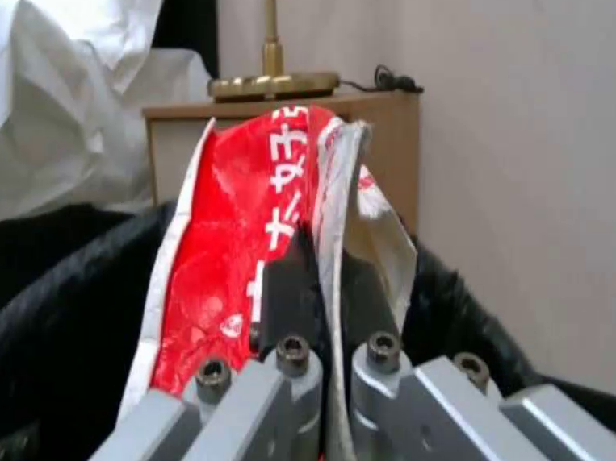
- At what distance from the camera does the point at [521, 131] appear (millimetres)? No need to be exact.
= 711
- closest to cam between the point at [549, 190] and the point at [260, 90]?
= point at [260, 90]
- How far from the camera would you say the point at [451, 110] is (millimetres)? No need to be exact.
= 761
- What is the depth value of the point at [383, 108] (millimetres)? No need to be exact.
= 606
